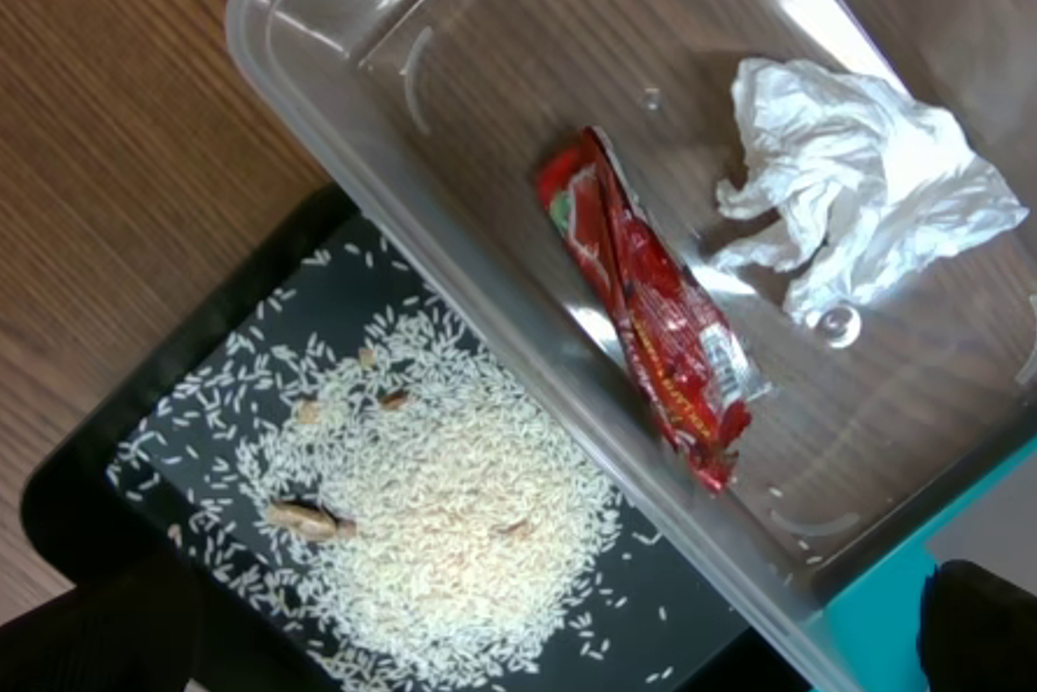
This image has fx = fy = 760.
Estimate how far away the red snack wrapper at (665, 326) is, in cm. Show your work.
Real size ≈ 12.9 cm
Endpoints: (564, 149), (731, 440)
Apparent size = √((731 − 564)² + (440 − 149)²) = 336 px
Depth = focal length × real size ÷ apparent size = 760 × 12.9 ÷ 336 = 29.2 cm
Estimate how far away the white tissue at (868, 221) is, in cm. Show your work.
Real size ≈ 7.8 cm
Endpoints: (857, 303), (889, 84)
Apparent size = √((889 − 857)² + (303 − 84)²) = 221 px
Depth = focal length × real size ÷ apparent size = 760 × 7.8 ÷ 221 = 26.8 cm
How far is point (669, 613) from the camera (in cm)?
33.4
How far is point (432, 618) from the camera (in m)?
0.326
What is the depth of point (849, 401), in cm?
32.1
